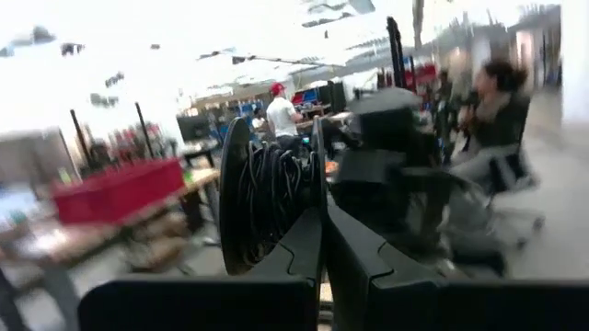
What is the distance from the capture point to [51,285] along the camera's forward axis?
1268mm

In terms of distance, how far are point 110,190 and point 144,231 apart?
1.03 meters

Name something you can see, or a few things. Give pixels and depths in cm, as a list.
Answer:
- small round black spool (268,194): 11.3 cm

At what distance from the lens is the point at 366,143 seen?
250 millimetres

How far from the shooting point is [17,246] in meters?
1.29

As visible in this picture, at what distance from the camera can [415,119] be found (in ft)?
0.79

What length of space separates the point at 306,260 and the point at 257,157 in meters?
0.06

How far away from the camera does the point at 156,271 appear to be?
215.7 centimetres

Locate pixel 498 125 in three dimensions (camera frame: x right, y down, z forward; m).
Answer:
(1.492, -0.313, 2.182)

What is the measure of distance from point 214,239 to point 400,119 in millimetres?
2535

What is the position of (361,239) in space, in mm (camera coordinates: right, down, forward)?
(17, 18, 76)

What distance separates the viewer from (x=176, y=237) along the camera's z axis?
101.34 inches

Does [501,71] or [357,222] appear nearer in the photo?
[357,222]

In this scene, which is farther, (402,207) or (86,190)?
(86,190)

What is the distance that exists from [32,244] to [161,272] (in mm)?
951

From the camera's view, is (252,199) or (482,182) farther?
(482,182)

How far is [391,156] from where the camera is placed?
24.1 centimetres

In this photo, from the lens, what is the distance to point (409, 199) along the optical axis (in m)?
0.21
